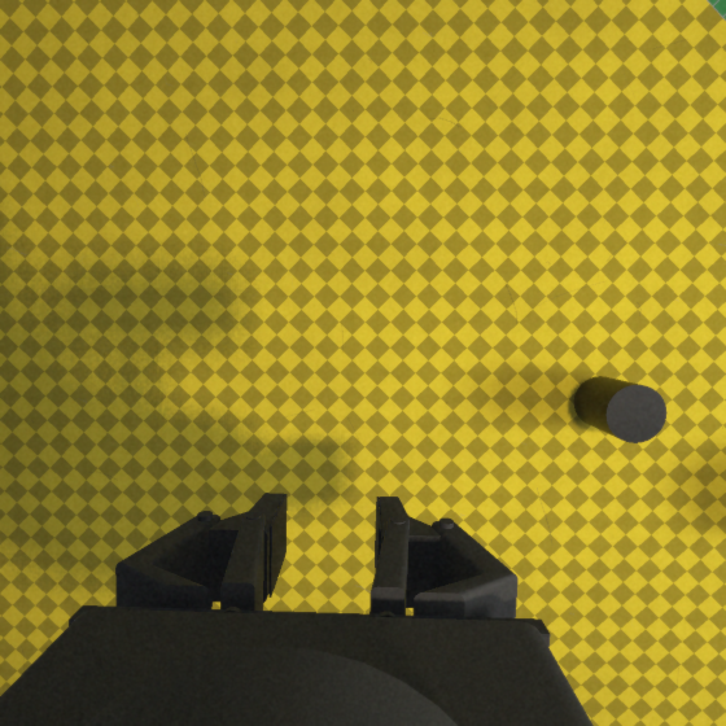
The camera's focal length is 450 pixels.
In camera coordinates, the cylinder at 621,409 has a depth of 0.248m.
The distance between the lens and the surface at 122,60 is 0.279m.
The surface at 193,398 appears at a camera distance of 0.297m.
